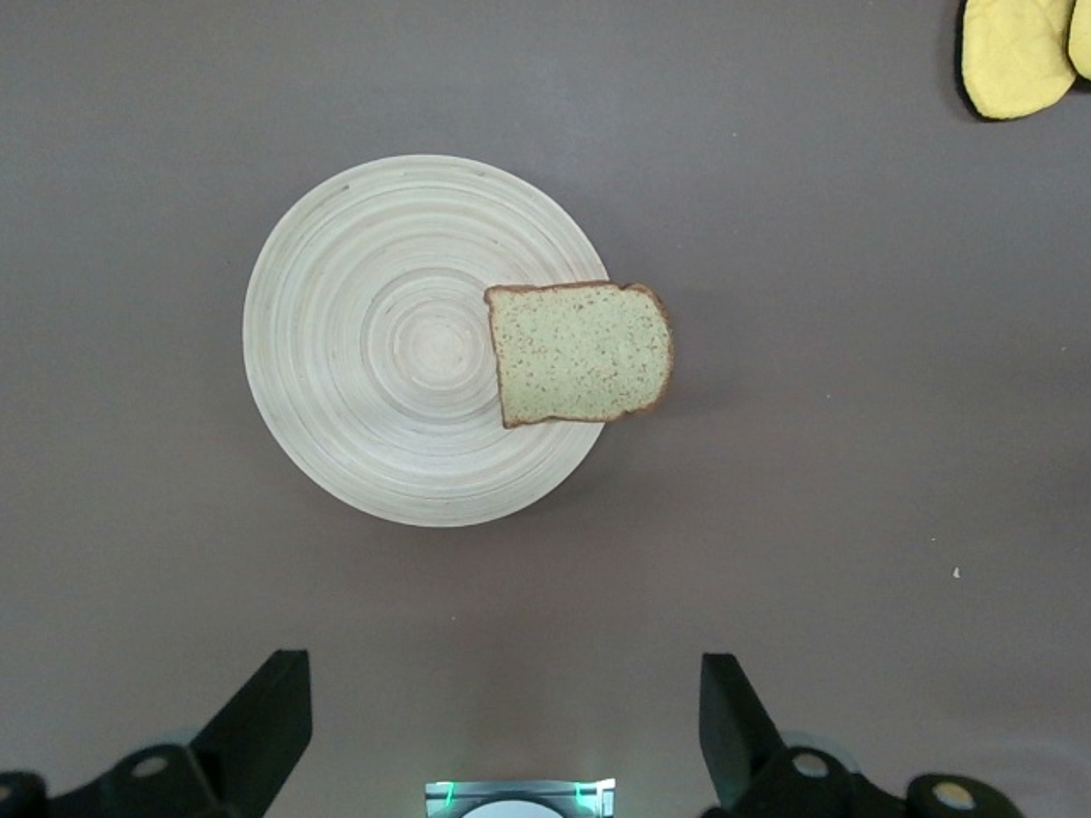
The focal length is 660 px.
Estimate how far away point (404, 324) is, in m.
0.541
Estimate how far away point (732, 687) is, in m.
0.130
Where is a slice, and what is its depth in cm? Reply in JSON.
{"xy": [1016, 69], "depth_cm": 50.6}
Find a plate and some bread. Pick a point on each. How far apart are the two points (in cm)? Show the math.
Plate: at (369, 357), depth ≈ 54.5 cm
Bread: at (585, 350), depth ≈ 50.9 cm
Offset in the image plane ≈ 17.7 cm
Depth offset = 54.5 − 50.9 = 3.6 cm
Straight-line distance = √(offset in the image plane² + depth offset²) = √(17.7² + 3.6²) = 18.1 cm
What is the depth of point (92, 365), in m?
0.551
